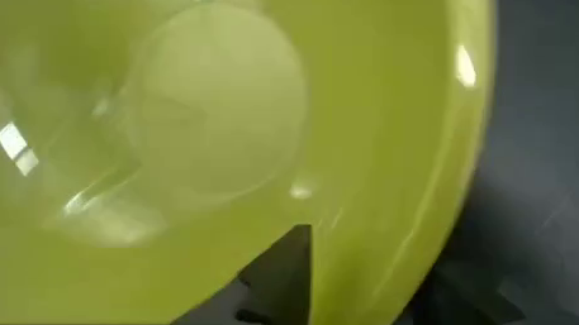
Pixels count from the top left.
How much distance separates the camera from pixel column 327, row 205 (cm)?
13.1 centimetres

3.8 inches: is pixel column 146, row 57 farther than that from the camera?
Yes

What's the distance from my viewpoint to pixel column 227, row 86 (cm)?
16.6 centimetres

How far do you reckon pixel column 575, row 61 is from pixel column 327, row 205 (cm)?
12.5 centimetres

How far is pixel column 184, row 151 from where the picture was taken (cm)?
17.1 centimetres

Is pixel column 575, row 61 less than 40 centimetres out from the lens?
Yes

